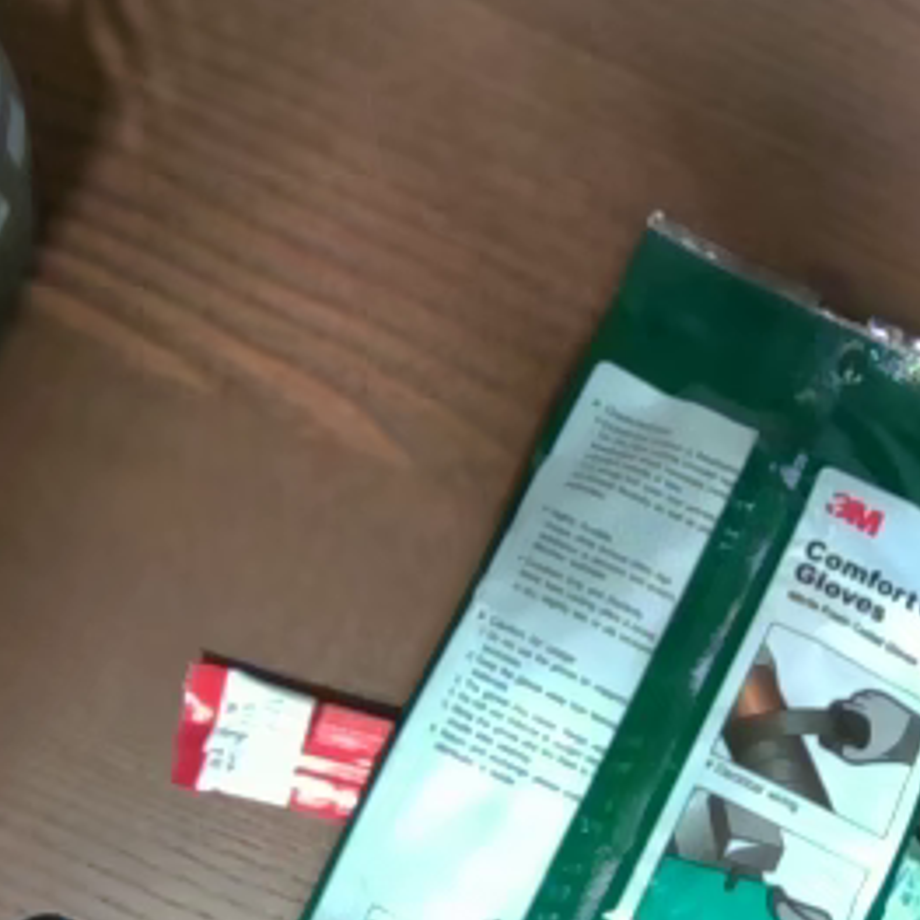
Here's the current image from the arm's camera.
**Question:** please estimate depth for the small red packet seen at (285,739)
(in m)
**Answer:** Approximately 0.304 m.

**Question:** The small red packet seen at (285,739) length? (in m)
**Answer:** Around 0.053 m, longest side.

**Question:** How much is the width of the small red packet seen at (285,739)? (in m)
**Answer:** roughly 0.032 m

